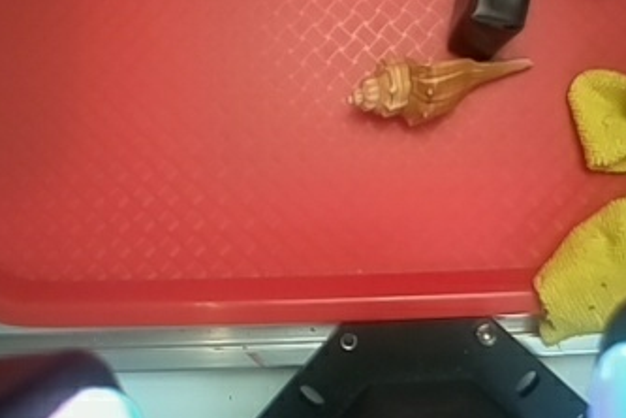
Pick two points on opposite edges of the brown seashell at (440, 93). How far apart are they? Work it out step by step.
Actual span ≈ 2.4 cm
Edge pixels: (440, 61), (440, 117)
Span in pixels = 117 − 61 = 56 px
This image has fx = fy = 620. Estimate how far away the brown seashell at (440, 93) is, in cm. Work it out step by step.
Distance = focal length × actual span ÷ span in pixels = 620 × 2.4 ÷ 56 = 26.6 cm
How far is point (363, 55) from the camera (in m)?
0.282
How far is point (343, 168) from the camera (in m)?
0.279
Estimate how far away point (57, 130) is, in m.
0.278
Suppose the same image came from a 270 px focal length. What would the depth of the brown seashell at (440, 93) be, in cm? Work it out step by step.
Distance = focal length × actual span ÷ span in pixels = 270 × 2.4 ÷ 56 = 11.6 cm
